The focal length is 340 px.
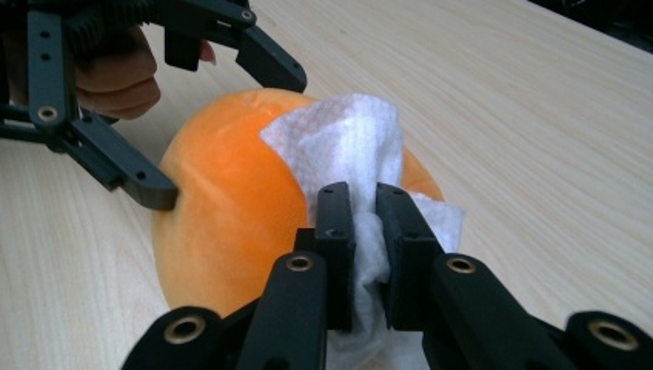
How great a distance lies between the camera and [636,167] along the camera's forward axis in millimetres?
254

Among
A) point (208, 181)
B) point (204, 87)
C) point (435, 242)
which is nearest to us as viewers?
point (435, 242)

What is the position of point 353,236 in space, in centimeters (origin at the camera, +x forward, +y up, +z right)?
(7.9, -1.2, 0.7)

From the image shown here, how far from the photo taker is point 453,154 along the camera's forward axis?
10.12 inches

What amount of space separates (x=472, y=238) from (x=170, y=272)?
17.6 cm

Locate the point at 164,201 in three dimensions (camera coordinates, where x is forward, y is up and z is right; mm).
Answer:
(109, -5, -53)

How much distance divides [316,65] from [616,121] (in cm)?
27.1

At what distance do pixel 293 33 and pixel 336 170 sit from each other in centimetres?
30.4

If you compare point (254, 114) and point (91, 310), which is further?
point (91, 310)

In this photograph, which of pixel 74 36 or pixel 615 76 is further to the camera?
pixel 615 76

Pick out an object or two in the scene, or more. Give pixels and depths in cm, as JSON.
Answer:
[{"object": "white wipe", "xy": [350, 151], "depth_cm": 10.9}]

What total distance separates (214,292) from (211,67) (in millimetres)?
276

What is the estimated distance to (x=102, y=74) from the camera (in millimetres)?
166

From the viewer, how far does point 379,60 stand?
33.4 cm

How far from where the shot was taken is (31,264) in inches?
7.63

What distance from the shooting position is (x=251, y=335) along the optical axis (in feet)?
0.167

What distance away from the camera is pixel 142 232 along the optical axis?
0.209 m

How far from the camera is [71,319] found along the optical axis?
0.176 m
